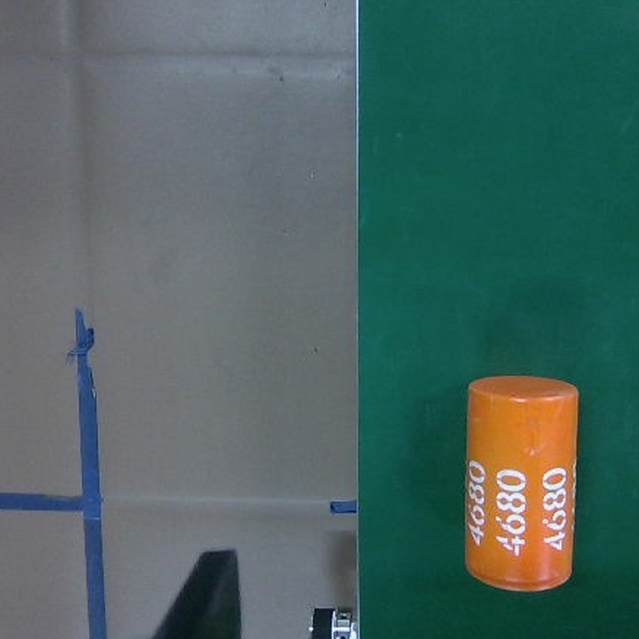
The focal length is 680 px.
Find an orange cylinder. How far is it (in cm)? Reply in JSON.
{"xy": [521, 478], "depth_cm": 27.1}
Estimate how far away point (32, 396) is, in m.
0.38
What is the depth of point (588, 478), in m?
0.31
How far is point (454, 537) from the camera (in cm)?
31.4
